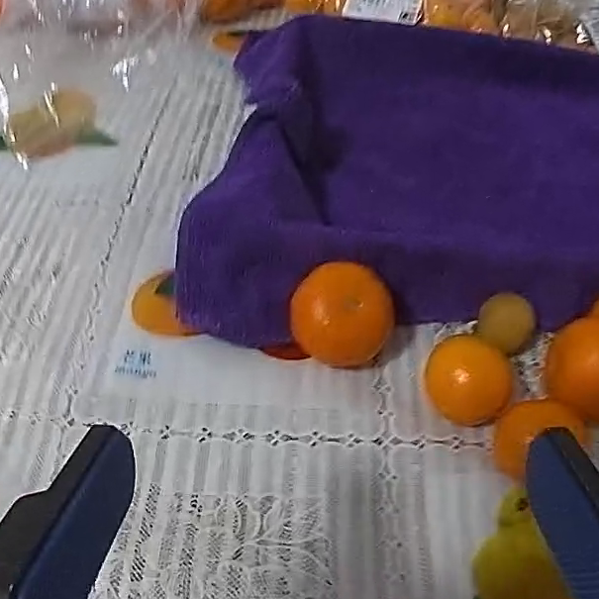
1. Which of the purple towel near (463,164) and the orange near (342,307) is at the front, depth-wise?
the orange
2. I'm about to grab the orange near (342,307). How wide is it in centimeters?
~3.9 centimeters
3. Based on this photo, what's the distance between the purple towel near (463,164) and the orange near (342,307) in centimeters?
~14.6 centimeters
